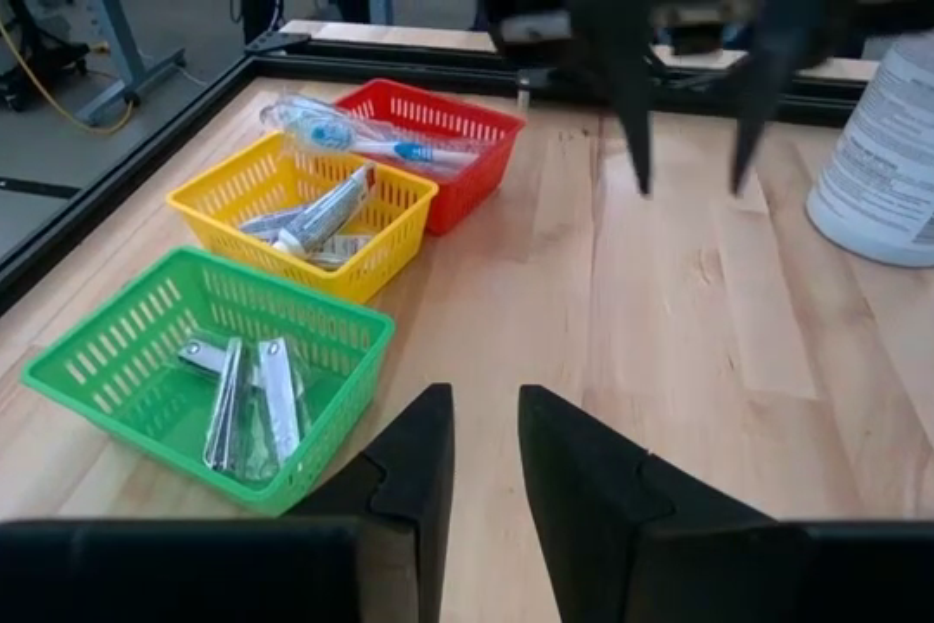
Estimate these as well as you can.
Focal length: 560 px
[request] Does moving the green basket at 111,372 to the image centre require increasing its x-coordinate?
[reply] yes
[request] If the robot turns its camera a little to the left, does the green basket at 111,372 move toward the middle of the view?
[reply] yes
